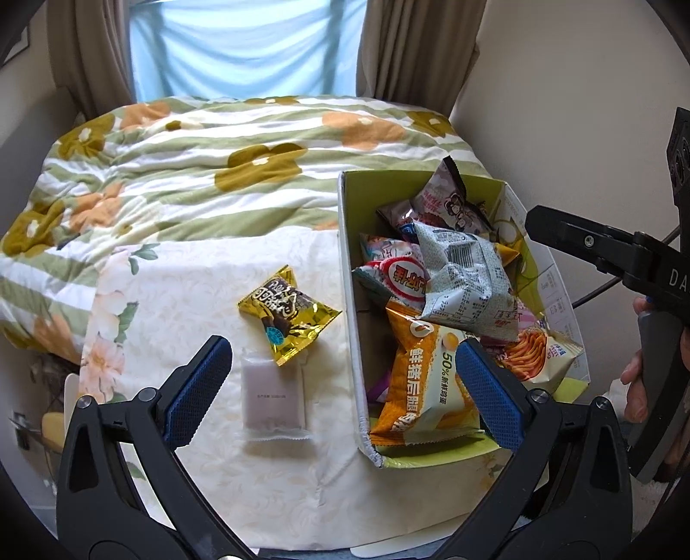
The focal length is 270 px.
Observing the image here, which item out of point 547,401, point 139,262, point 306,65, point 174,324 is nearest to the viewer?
point 547,401

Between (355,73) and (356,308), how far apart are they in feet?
4.31

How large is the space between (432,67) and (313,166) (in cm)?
91.1

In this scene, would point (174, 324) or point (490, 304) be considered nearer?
point (490, 304)

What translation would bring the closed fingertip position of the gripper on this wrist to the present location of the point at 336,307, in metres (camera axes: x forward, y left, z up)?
(0.205, 0.010, -0.022)

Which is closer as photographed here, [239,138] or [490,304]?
[490,304]

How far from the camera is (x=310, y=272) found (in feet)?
1.18

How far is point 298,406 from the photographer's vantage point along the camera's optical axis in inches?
9.41

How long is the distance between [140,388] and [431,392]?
1.105 ft

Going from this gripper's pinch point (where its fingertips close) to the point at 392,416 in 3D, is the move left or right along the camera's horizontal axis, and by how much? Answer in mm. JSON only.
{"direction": "right", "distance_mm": 33}

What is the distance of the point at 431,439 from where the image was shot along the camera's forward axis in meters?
0.16

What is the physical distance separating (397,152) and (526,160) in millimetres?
506

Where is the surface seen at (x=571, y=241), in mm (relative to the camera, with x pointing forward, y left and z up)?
(85, -99, 9)

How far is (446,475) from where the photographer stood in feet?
0.73

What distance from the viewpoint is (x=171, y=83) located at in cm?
95.2

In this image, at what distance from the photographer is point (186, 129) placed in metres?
0.76

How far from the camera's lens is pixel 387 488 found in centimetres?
21.4

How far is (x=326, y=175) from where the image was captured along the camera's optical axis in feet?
2.41

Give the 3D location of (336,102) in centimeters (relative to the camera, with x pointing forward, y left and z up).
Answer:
(100.1, 3.6, 69.4)

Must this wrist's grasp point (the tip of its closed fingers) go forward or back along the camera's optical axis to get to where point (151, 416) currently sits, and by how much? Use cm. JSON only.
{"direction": "back", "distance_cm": 7.9}

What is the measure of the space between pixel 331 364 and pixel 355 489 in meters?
0.16

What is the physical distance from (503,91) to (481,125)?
0.724 ft

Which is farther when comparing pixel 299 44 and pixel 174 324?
pixel 299 44

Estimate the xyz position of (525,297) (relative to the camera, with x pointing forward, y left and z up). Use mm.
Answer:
(293, -240, -46)

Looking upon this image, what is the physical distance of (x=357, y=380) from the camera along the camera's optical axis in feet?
0.58

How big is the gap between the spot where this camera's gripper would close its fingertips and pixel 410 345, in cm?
8.2

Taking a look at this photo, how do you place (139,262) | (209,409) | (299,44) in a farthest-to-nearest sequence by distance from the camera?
(299,44)
(139,262)
(209,409)
